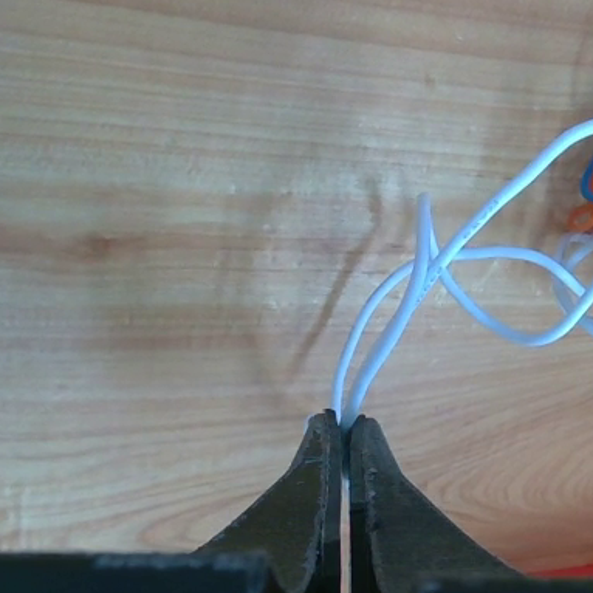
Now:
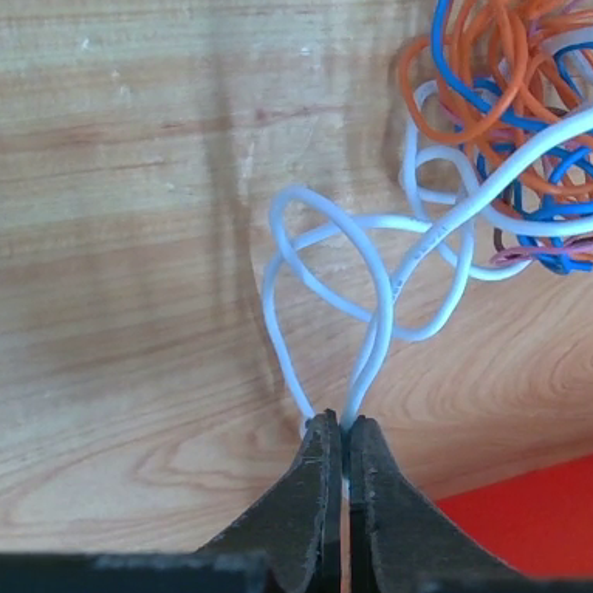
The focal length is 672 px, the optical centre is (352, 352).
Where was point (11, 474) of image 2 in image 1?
[201, 497]
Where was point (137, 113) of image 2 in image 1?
[375, 236]
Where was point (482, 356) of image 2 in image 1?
[574, 458]
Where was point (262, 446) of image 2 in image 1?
hidden
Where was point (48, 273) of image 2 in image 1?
[279, 343]
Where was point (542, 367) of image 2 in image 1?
out of view
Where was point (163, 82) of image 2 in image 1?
[400, 216]
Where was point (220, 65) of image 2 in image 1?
[442, 210]
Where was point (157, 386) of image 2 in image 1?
hidden
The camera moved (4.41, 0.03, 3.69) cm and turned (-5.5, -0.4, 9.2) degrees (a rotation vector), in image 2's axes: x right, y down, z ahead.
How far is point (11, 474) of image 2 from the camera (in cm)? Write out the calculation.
In image 1: (201, 497)
Lens distortion: small
Without the rotation = (201, 497) rotated by (5.5, 0.4, -9.2) degrees = (228, 452)
Parallax in x = 228 - 11 = 217 px
Pixels from centre = 228 - 352 = -124 px
Depth = (focal length * move right - pixels from centre * move ahead) / parallax = (672 * 4.41 - (-124) * 3.69) / 217 = (2963.52 - (-457.56)) / 217 = 3421.08 / 217 = 15.8 cm
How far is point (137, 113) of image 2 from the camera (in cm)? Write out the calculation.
In image 1: (375, 236)
Lens distortion: small
Without the rotation = (375, 236) rotated by (5.5, 0.4, -9.2) degrees = (356, 166)
Parallax in x = 356 - 137 = 219 px
Pixels from centre = 356 - 352 = 4 px
Depth = (focal length * move right - pixels from centre * move ahead) / parallax = (672 * 4.41 - 4 * 3.69) / 219 = (2963.52 - 14.76) / 219 = 2948.76 / 219 = 13.5 cm
